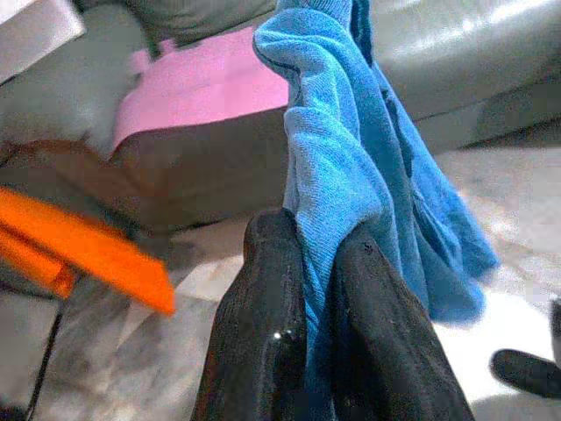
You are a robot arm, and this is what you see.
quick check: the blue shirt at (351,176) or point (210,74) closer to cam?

The blue shirt at (351,176) is closer to the camera.

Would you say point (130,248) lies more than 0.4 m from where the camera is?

yes

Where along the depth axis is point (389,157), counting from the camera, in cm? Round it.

Close to 13 cm.

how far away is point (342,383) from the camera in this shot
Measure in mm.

Maybe 66 mm.

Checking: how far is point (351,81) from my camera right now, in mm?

About 121 mm from the camera.

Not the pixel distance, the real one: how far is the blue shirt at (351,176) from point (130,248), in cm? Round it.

It's about 86 cm.

